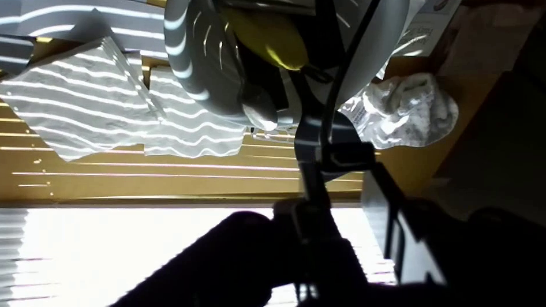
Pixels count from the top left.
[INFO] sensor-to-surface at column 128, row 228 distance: 754mm.
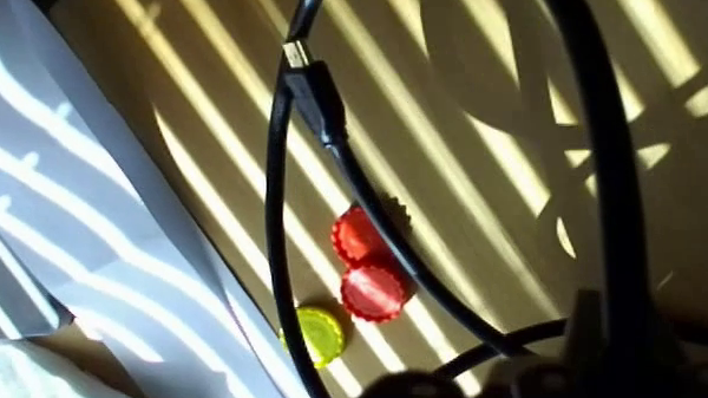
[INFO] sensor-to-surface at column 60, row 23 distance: 427mm.
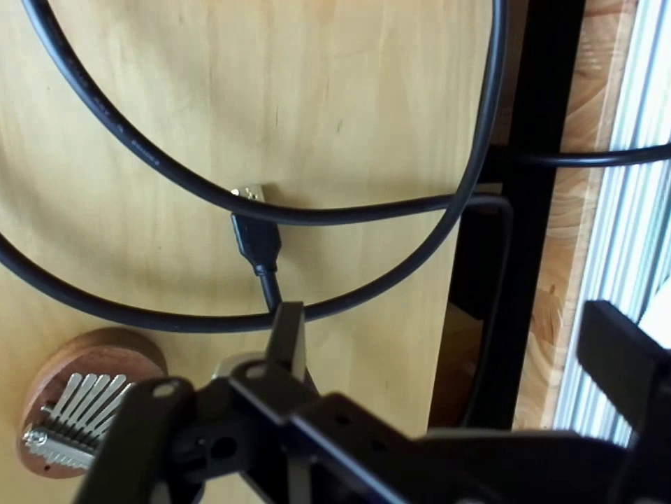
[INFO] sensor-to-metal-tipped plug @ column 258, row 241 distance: 229mm.
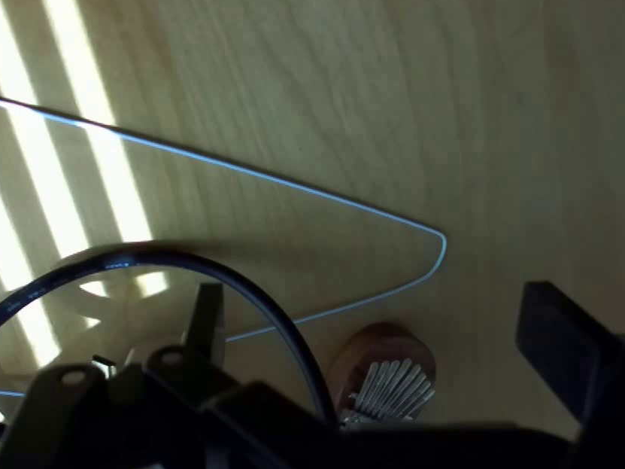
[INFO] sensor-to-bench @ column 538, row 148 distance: 301mm.
